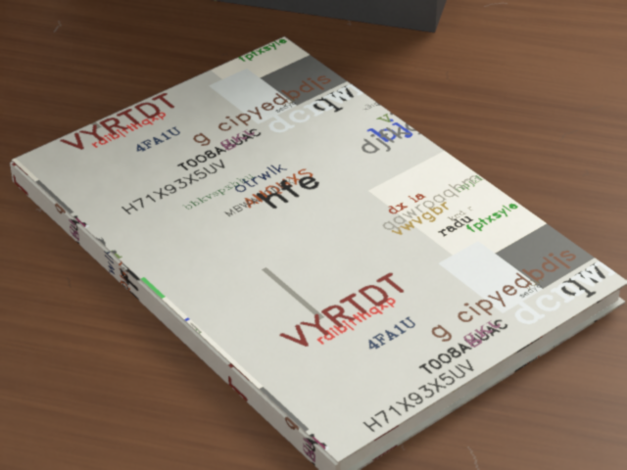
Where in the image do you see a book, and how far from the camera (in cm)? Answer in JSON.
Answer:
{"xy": [317, 251], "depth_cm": 61.8}

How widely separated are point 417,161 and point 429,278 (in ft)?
0.227

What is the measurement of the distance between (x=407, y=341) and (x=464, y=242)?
58mm

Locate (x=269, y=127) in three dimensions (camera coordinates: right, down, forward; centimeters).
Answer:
(-1.8, -4.4, 67.5)

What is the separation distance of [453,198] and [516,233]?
0.101 feet

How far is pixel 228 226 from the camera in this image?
628mm

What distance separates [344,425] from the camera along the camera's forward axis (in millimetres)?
552

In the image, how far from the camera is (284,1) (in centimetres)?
75.5

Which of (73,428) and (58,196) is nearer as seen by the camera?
(73,428)

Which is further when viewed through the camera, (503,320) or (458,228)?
(458,228)

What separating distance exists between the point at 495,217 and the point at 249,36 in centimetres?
16.9

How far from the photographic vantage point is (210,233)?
2.052 feet

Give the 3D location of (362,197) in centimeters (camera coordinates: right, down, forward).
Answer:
(1.9, -1.5, 64.2)

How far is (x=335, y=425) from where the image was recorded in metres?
0.552

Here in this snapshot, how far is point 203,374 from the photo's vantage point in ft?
1.918

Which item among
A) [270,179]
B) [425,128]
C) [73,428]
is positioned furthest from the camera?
[425,128]

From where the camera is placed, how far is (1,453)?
55.6 cm

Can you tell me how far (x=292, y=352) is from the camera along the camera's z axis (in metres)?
0.578
